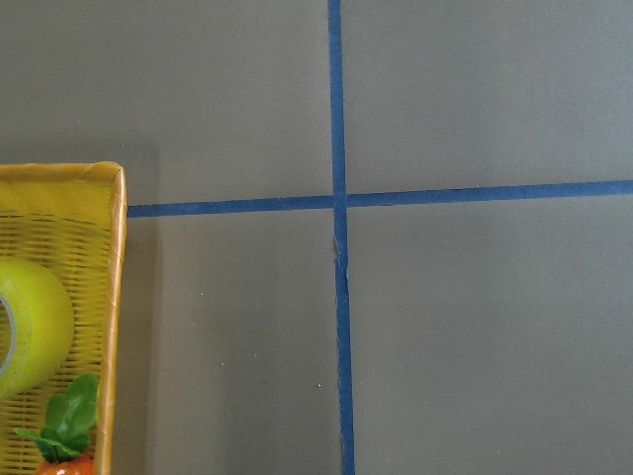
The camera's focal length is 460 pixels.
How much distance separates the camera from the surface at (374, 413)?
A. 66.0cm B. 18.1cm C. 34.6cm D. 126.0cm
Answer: C. 34.6cm
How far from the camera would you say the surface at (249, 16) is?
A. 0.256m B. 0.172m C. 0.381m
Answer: C. 0.381m
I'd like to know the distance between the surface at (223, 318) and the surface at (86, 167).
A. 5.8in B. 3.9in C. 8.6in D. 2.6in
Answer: A. 5.8in
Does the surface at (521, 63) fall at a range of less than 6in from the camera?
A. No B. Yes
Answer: A. No
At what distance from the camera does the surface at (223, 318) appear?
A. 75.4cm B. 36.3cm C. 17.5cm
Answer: B. 36.3cm
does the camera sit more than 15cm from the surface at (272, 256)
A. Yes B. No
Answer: A. Yes
